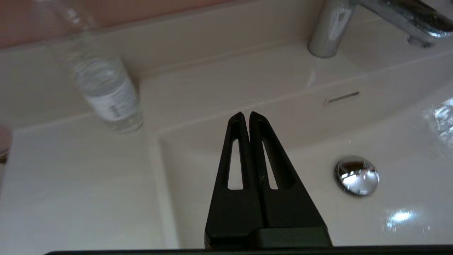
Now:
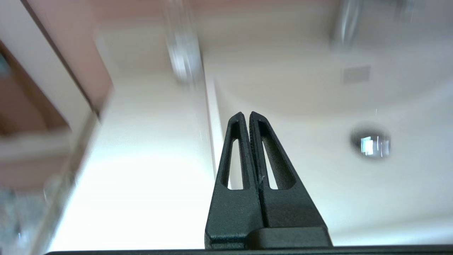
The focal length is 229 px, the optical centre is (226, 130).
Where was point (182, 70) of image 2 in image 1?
[111, 117]
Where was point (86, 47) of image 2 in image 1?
out of view
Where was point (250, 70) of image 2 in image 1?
[205, 114]
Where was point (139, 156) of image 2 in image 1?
out of view
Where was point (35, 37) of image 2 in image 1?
out of view
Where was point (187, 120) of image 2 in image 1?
[131, 191]
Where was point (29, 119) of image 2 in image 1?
out of view
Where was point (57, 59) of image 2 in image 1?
out of view
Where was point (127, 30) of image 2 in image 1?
[5, 71]
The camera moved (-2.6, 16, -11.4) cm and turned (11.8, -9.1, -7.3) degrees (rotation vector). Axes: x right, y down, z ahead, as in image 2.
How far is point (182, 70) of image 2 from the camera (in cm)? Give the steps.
Match in image 1: (111, 117)
Lens distortion: small
Corrected for the turn = (111, 117) rotated by (-11.8, 9.1, 7.3) degrees = (153, 152)
Shift in y = 152 − 70 = 82 px
Pixels from centre = 152 − 130 = 22 px
Depth = (focal length × move down − pixels from centre × move ahead) ÷ shift = (229 × 16 − 22 × (-11.4)) ÷ 82 = (3664 − (-250.8)) ÷ 82 = 3914.8 ÷ 82 = 47.7 cm
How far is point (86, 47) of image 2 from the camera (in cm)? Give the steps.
Match in image 1: out of view, so can't triangulate
Depth ≈ 49.3 cm
